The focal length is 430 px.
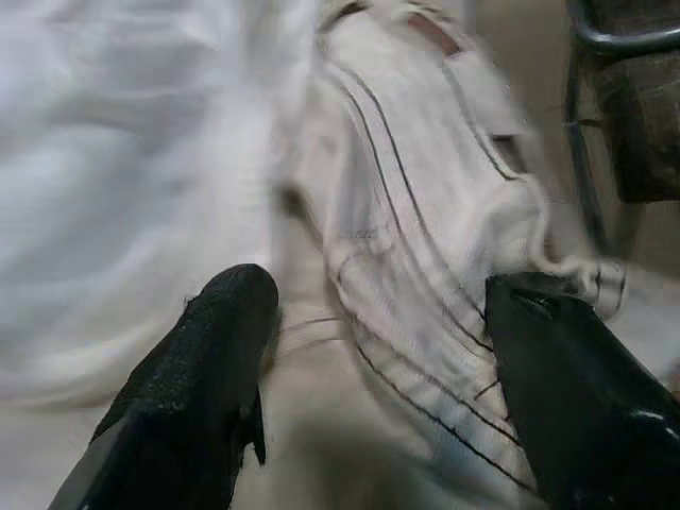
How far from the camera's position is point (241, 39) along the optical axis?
0.15 metres

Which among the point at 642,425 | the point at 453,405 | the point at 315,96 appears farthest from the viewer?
the point at 315,96

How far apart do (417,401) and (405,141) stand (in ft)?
0.23

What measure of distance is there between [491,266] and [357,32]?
10.8 centimetres

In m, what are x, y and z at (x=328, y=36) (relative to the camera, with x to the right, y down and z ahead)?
(-0.005, -0.082, 0.163)

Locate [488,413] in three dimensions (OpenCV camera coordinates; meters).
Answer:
(0.030, 0.033, 0.090)

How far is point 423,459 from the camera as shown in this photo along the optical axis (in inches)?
3.62

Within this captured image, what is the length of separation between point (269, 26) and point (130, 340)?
0.12 metres

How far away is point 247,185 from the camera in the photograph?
0.413ft

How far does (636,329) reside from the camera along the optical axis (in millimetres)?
101

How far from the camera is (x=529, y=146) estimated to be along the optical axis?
127mm

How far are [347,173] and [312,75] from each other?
5.0 centimetres

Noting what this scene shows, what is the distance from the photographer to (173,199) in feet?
0.40

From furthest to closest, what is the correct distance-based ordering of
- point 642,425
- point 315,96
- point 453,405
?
point 315,96 → point 453,405 → point 642,425

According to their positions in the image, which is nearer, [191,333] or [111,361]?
[191,333]

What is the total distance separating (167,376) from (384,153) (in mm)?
82

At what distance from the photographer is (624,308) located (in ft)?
0.34

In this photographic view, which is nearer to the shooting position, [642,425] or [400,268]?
[642,425]

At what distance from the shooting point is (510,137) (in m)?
0.13

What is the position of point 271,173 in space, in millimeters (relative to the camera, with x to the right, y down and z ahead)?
(-21, -24, 127)

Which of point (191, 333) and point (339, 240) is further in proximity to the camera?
point (339, 240)

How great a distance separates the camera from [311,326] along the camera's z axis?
0.11 m
